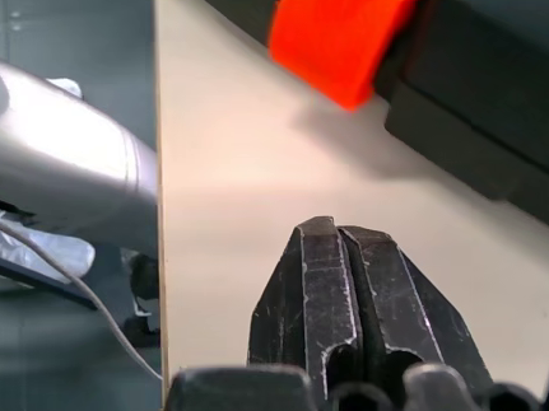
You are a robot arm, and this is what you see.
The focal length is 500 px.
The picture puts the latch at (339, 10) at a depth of 5.0 inches.
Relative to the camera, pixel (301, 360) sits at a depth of 2.4 inches.
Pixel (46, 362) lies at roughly 36.0 inches from the camera.
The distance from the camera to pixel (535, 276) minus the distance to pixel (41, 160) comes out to -8.2 inches.
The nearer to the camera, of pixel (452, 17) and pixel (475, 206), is pixel (452, 17).
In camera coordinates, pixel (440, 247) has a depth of 5.4 inches.
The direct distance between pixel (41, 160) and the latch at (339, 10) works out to 10.7 inches.
